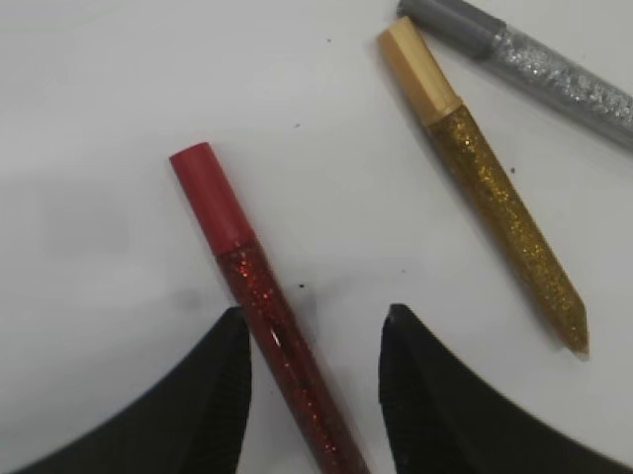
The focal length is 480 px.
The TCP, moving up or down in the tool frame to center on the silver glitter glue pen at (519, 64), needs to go 53 mm up.
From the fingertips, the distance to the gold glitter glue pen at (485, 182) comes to 74 mm.
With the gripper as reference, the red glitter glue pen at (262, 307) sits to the left.
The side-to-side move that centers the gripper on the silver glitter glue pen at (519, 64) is 67 mm to the right.
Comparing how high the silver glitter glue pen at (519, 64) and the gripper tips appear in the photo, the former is higher.
